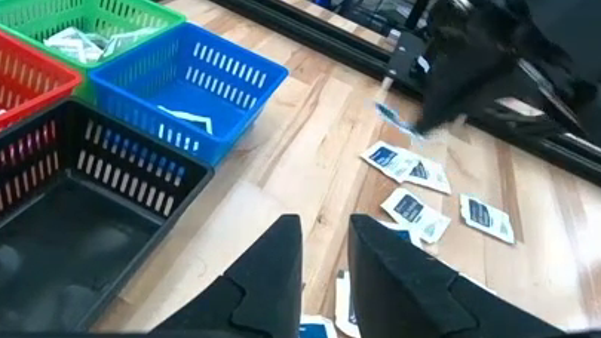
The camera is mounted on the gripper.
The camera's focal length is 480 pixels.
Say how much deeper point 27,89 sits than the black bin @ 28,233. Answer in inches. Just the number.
2.3

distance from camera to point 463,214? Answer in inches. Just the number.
18.2

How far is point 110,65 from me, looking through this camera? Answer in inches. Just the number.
13.7

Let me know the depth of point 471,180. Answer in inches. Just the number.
20.6

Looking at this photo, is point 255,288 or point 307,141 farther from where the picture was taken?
point 307,141

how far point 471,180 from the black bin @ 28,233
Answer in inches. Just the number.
16.6

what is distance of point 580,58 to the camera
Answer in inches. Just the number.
9.8

